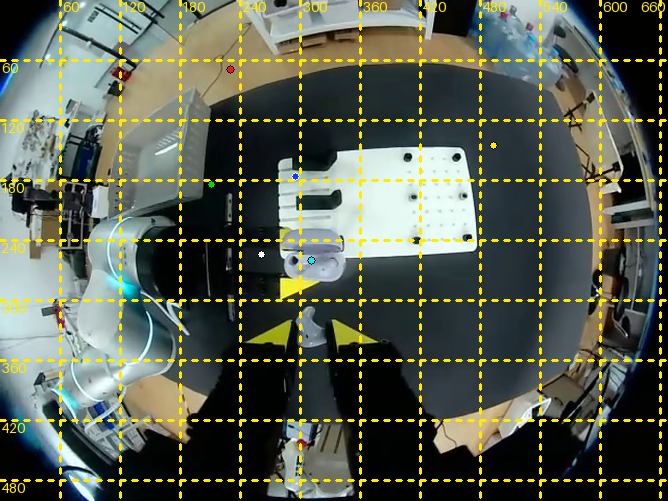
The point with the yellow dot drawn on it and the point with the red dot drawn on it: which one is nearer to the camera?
point with the yellow dot drawn on it

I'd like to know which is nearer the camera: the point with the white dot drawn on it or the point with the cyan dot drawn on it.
point with the cyan dot drawn on it

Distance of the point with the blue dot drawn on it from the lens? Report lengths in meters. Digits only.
0.324

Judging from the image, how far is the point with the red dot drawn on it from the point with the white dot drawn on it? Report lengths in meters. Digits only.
1.823

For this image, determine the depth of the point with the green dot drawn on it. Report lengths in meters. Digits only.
0.370

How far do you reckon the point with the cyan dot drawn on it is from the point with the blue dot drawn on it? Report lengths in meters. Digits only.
0.189

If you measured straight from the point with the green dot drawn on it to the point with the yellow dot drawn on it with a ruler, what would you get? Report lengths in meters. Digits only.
0.507

